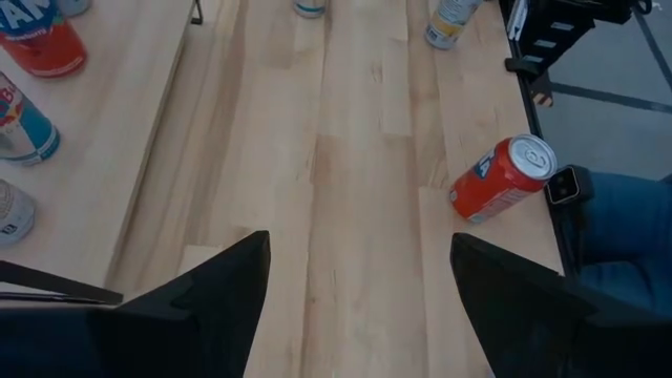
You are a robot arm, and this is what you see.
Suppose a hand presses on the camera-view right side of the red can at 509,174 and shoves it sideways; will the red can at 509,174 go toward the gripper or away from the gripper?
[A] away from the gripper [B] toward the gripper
[B]
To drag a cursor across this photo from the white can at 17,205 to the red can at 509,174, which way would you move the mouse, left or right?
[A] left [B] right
[B]
